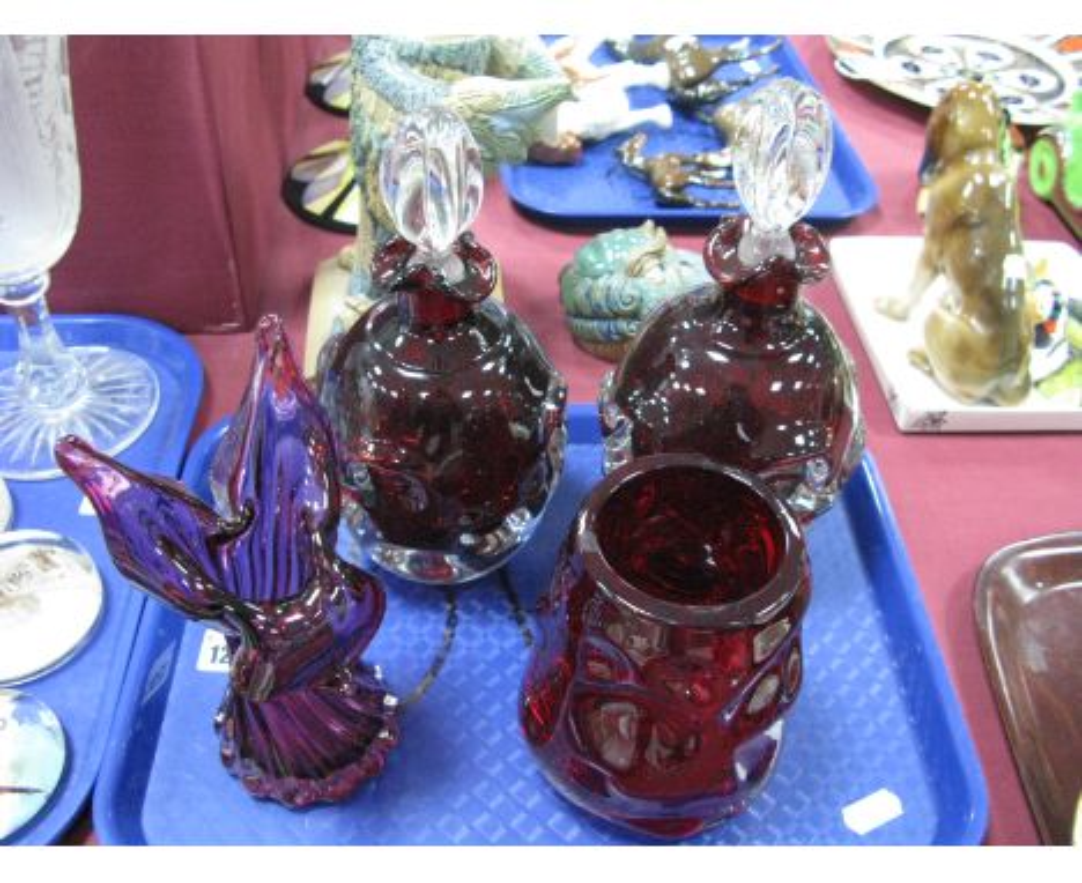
From the camera's viewpoint, the closer of the clear glass stopper located at (780,162) and the tan ceramic dog figurine located at (972,255) is the clear glass stopper.
The longest side of the tan ceramic dog figurine located at (972,255) is approximately 7.3 in.
The tan ceramic dog figurine located at (972,255) has a width of 3.5 in.
To fit around the clear glass stopper located at (780,162), the fingers should spread 1.7 in.
The estimated depth of the purple glass sculpture located at (264,585) from the camera is 27.2 in.
